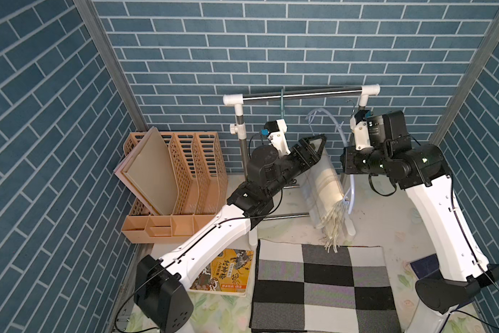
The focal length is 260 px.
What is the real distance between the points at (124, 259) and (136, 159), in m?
0.376
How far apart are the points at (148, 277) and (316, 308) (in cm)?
55.4
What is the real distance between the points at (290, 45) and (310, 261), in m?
0.725
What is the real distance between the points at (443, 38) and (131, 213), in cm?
122.3
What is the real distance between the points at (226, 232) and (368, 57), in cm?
74.9
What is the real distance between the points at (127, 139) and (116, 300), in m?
0.570
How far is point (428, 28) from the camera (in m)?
0.803
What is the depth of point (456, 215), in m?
0.454
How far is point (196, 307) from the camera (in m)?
0.852
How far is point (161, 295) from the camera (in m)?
0.431
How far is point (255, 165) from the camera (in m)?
0.524
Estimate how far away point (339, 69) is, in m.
0.898
